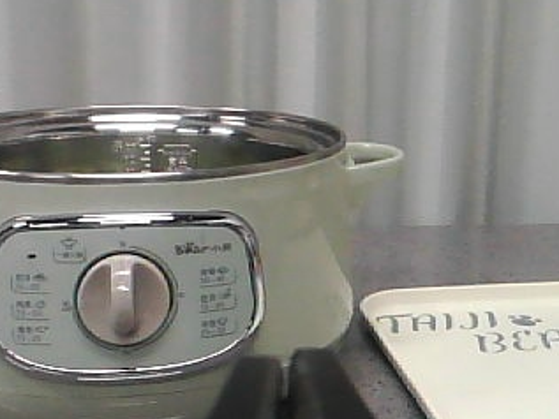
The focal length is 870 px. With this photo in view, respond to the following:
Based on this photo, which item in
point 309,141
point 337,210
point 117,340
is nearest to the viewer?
point 117,340

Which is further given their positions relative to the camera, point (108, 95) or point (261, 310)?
point (108, 95)

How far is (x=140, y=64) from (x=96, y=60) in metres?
0.04

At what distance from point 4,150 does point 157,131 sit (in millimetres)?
102

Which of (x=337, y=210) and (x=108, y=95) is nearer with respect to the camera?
(x=337, y=210)

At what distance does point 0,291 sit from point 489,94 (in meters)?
0.58

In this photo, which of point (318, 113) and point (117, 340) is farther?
point (318, 113)

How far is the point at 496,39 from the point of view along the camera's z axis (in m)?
0.82

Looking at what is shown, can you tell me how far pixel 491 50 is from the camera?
2.684 feet

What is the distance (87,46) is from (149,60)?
0.209 ft

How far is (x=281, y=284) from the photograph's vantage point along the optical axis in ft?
1.33

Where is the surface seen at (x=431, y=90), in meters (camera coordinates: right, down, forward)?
(0.139, -0.109, 0.800)

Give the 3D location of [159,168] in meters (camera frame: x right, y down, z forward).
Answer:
(-0.081, -0.028, 0.584)

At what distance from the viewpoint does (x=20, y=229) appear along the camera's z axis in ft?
1.21

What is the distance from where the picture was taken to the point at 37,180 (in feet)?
1.21

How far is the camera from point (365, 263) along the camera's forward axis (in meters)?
0.70

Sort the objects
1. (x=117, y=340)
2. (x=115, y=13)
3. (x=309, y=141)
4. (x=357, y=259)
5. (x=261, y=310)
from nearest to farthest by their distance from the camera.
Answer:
(x=117, y=340), (x=261, y=310), (x=309, y=141), (x=357, y=259), (x=115, y=13)

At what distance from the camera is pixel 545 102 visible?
823 mm

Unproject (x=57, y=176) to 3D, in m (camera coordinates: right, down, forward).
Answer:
(-0.093, -0.014, 0.366)

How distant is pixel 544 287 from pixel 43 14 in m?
0.48

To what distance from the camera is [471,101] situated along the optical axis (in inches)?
32.27

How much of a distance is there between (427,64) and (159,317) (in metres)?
0.50

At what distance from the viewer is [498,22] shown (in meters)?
0.81
